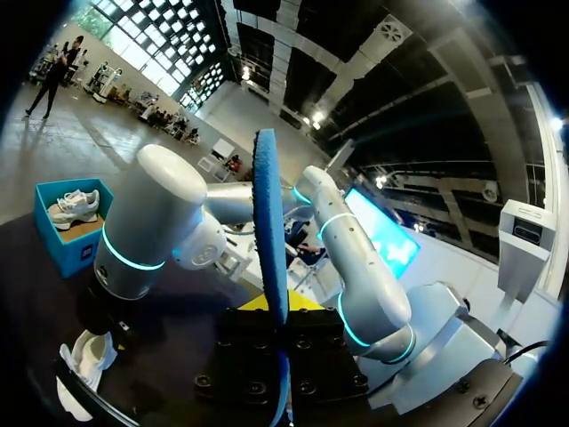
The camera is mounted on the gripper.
The spot at pixel (135, 124) and the spot at pixel (314, 130): which one is nearer to the camera? Reply in plain English.
That would be the spot at pixel (135, 124).
distance from the spot at pixel (135, 124) to the spot at pixel (140, 145)? Reply in plain English.
Around 2.29 metres, point to point.
For my depth test, please say which of the spot at pixel (223, 301) and the spot at pixel (140, 145) is the farther object. Reply in plain English.
Looks like the spot at pixel (140, 145).
i need the depth for the spot at pixel (402, 117)
Reply in plain English.
It's 4.13 metres away.
